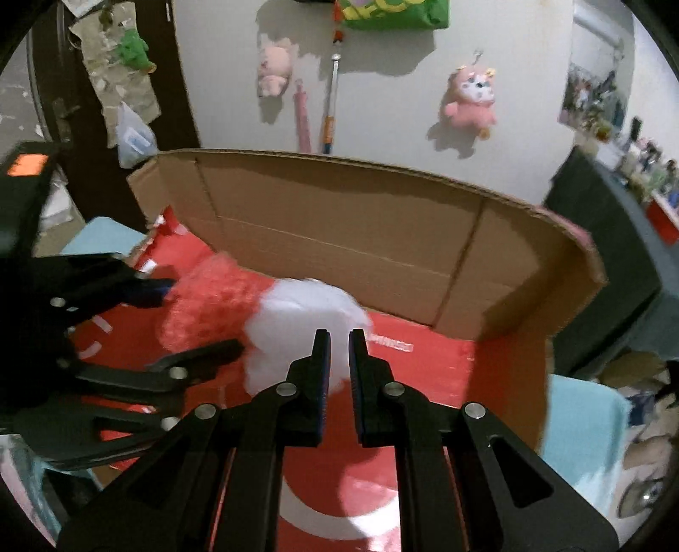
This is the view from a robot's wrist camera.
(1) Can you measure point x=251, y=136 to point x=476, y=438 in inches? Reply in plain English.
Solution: Straight-line distance, point x=251, y=136 to point x=476, y=438: 55.3 inches.
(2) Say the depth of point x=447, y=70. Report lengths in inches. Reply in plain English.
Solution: The depth of point x=447, y=70 is 24.7 inches.
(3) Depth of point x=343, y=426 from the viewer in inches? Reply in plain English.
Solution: Point x=343, y=426 has a depth from the camera of 6.5 inches.
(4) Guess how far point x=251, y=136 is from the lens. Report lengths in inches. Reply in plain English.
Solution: Looking through the camera, point x=251, y=136 is about 45.5 inches away.
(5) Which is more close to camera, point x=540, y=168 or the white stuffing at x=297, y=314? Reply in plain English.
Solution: Comparing point x=540, y=168 with the white stuffing at x=297, y=314, the nearer to the camera is the white stuffing at x=297, y=314.
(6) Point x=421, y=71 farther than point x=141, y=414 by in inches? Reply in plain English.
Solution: The range offset of point x=421, y=71 beyond point x=141, y=414 is 23.4 inches.
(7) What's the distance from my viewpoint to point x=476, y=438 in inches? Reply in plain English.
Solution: Point x=476, y=438 has a depth from the camera of 2.0 inches.
